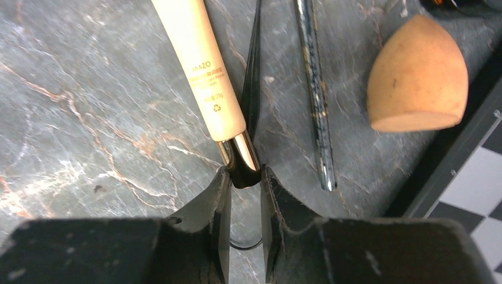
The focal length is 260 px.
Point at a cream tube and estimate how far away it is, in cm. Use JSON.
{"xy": [182, 13], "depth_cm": 10.9}
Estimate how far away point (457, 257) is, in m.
0.030
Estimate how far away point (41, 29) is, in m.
0.119
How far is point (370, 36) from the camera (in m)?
0.129
